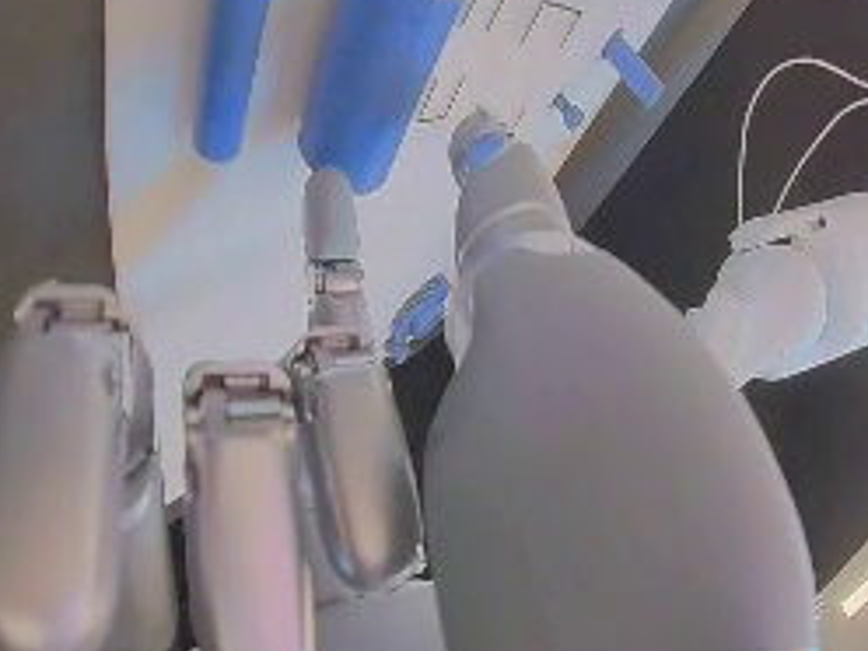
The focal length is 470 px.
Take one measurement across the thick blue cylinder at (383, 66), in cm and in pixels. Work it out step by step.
True size ≈ 2.9 cm
Opposite edges: (326, 40), (424, 85)
Apparent size = sqrt((424 - 326)^2 + (85 - 40)^2) = 108 px
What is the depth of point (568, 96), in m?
0.30
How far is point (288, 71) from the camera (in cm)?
13.2
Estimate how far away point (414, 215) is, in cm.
27.2
